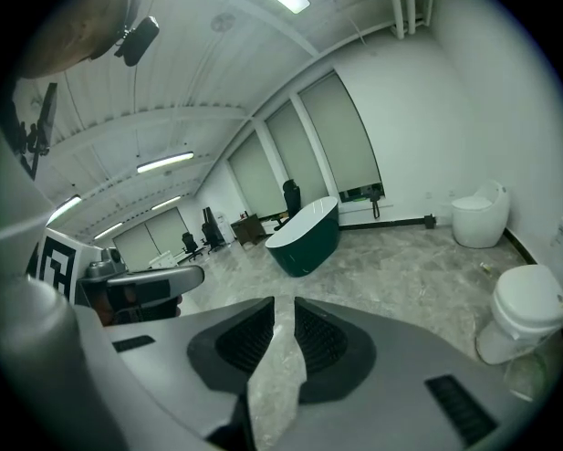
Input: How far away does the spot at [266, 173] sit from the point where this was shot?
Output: About 2.961 metres from the camera.
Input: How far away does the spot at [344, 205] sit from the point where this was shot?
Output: About 2.163 metres from the camera.
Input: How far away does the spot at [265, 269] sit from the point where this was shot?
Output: About 2.083 metres from the camera.
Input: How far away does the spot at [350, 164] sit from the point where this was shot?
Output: About 1.913 metres from the camera.
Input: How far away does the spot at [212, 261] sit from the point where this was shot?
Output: About 3.632 metres from the camera.
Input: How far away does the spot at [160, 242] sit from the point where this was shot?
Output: About 4.590 metres from the camera.
